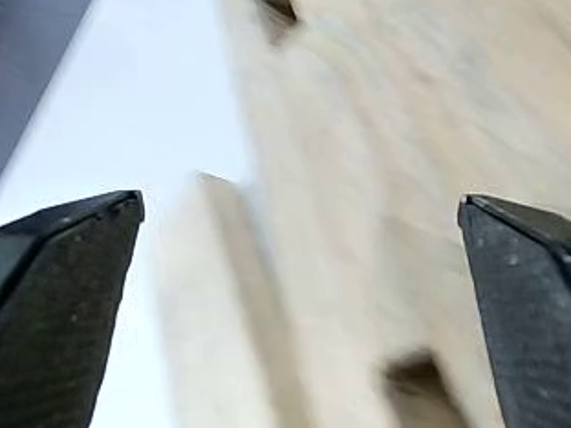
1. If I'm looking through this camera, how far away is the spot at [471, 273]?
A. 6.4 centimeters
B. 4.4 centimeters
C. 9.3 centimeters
C
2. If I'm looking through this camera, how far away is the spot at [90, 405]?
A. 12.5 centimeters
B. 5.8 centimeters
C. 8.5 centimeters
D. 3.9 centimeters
C
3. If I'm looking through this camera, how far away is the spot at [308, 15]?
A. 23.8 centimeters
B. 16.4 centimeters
B
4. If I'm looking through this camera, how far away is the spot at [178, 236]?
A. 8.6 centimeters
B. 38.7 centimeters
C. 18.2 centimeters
C
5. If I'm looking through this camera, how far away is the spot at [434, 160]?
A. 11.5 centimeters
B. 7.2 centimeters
A
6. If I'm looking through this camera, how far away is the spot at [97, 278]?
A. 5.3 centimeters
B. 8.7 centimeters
B
